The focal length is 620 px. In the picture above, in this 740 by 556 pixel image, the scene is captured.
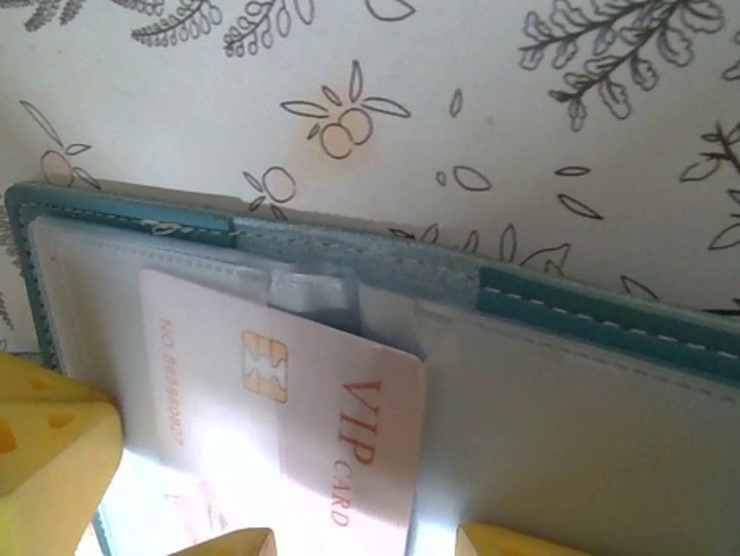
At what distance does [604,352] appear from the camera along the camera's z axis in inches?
2.99

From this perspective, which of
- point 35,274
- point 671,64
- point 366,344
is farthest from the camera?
point 35,274

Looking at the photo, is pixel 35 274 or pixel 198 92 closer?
pixel 198 92

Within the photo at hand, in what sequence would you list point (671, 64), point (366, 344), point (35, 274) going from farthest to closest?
point (35, 274) > point (366, 344) > point (671, 64)

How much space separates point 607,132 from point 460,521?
0.192ft

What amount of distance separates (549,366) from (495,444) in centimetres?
1.4

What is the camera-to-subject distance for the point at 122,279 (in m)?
0.113

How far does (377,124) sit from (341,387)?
0.126 ft

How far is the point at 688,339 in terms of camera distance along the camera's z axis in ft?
0.243

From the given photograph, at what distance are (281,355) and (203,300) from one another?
17 millimetres

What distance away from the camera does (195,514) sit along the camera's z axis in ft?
0.401

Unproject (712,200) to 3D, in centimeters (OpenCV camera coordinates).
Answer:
(3.8, -0.9, 7.0)

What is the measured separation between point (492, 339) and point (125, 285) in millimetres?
69

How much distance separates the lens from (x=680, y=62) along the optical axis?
67 millimetres

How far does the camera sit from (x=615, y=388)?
0.076 meters

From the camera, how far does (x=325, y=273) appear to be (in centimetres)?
9.2

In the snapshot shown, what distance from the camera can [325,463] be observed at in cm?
9.9

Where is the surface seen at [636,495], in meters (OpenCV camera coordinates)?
(0.034, 0.028, 0.078)

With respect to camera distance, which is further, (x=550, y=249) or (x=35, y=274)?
(x=35, y=274)

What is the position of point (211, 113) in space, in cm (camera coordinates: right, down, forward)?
(-2.5, -2.6, 9.8)

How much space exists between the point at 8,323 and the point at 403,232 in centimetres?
11.1

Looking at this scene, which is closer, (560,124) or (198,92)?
(560,124)

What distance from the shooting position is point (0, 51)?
4.52 inches
